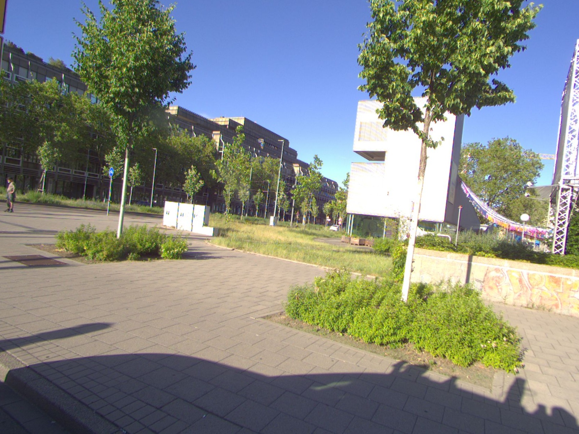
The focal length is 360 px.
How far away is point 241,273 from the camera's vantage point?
787 centimetres

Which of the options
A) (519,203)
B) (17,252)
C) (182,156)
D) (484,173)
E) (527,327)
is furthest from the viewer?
(182,156)

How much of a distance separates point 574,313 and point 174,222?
1815 centimetres

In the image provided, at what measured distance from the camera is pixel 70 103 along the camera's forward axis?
56163mm

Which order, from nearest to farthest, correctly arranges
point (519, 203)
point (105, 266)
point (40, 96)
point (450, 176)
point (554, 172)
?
point (105, 266) < point (554, 172) < point (450, 176) < point (40, 96) < point (519, 203)

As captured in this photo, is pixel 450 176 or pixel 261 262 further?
pixel 450 176

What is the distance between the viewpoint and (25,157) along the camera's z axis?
5732 centimetres

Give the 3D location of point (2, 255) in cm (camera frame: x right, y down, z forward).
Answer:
(-562, 74, 741)

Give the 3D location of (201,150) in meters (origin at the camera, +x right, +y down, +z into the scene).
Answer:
(-18.64, -13.47, 77.81)

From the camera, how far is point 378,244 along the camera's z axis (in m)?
23.8

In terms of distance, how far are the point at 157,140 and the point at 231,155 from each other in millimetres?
17807

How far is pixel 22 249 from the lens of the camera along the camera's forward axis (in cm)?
830

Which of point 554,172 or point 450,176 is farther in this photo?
point 450,176

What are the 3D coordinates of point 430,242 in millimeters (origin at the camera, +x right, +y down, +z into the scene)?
(3866, 669, 9500)

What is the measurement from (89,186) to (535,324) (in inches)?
3066

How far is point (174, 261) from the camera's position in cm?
864

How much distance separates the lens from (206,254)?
1029 centimetres

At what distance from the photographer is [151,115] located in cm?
916

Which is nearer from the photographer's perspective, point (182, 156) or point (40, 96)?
point (40, 96)

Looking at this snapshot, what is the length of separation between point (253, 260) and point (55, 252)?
4.57 meters

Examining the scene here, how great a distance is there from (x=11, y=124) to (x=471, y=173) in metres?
80.8

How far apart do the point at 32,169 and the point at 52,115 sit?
1322cm

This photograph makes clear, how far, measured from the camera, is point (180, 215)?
65.8ft
